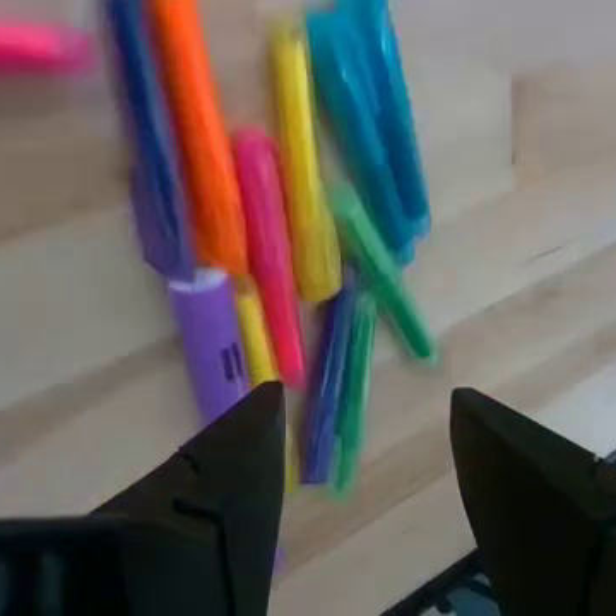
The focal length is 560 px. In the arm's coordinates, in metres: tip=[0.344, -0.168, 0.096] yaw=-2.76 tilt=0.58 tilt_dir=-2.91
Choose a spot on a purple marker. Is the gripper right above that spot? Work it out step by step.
Purple marker: at (204, 307)
Going straight down, the gripper lands at: (229, 293)
Error right in the image: about -0.008 m
Error up in the image: about -0.002 m
Image right, in the arm's axes = (cos(yaw), sin(yaw)) = (cos(-2.76), sin(-2.76)) = (-0.928, -0.372)
Image up, in the arm's axes = (-sin(yaw), cos(yaw)) = (0.372, -0.928)
Move = error right * image right + error up * image up = -0.008 * (-0.928, -0.372) + (-0.002) * (0.372, -0.928) = (0.007, 0.005) m
Goal = tip + move = (0.344, -0.168) + (0.007, 0.005) = (0.351, -0.163) m
Distance to move = sqrt(0.007^2 + 0.005^2) = 0.009 m
Lined up (within 0.02 m)? 0.009 < 0.02, so yes
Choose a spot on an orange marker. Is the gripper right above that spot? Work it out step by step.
Orange marker: at (189, 76)
Going straight down, the gripper lands at: (229, 293)
Error right in the image: about -0.003 m
Error up in the image: about 0.059 m
Image right, in the arm's axes = (cos(yaw), sin(yaw)) = (cos(-2.76), sin(-2.76)) = (-0.928, -0.372)
Image up, in the arm's axes = (-sin(yaw), cos(yaw)) = (0.372, -0.928)
Move = error right * image right + error up * image up = -0.003 * (-0.928, -0.372) + 0.059 * (0.372, -0.928) = (0.025, -0.054) m
Goal = tip + move = (0.344, -0.168) + (0.025, -0.054) = (0.369, -0.222) m
Distance to move = sqrt(0.025^2 + (-0.054)^2) = 0.060 m
Lined up (within 0.02 m)? 0.060 >= 0.02, so no
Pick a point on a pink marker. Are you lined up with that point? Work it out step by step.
Pink marker: at (254, 146)
Going straight down, the gripper lands at: (229, 293)
Error right in the image: about 0.014 m
Error up in the image: about 0.041 m
Image right, in the arm's axes = (cos(yaw), sin(yaw)) = (cos(-2.76), sin(-2.76)) = (-0.928, -0.372)
Image up, in the arm's axes = (-sin(yaw), cos(yaw)) = (0.372, -0.928)
Move = error right * image right + error up * image up = 0.014 * (-0.928, -0.372) + 0.041 * (0.372, -0.928) = (0.002, -0.043) m
Goal = tip + move = (0.344, -0.168) + (0.002, -0.043) = (0.346, -0.211) m
Distance to move = sqrt(0.002^2 + (-0.043)^2) = 0.043 m
Lined up (within 0.02 m)? 0.043 >= 0.02, so no
